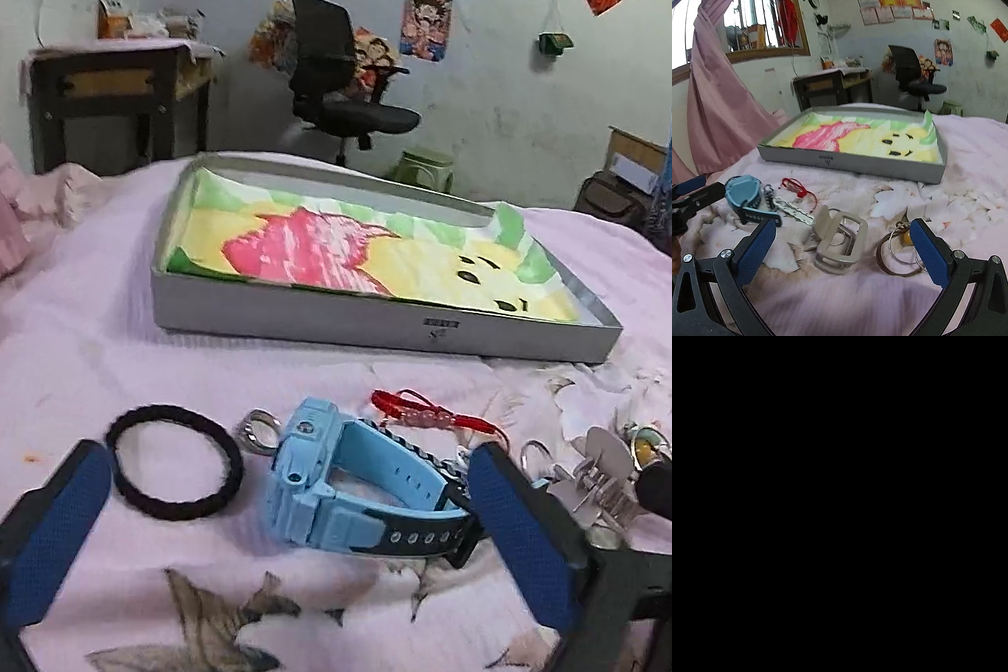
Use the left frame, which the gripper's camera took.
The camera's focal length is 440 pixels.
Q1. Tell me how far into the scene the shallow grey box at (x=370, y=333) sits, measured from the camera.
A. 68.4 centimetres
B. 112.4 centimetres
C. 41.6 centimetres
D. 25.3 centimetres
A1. D

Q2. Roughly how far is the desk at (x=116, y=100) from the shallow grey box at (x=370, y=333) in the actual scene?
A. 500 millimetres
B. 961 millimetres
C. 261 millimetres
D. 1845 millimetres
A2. B

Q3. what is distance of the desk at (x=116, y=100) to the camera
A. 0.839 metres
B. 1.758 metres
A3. A

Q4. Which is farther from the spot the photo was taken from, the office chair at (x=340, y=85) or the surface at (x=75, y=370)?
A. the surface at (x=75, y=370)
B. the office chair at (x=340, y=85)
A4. B

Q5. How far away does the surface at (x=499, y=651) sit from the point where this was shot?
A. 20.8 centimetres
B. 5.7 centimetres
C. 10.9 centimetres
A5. C

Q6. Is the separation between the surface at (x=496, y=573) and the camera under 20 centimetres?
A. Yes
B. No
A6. A

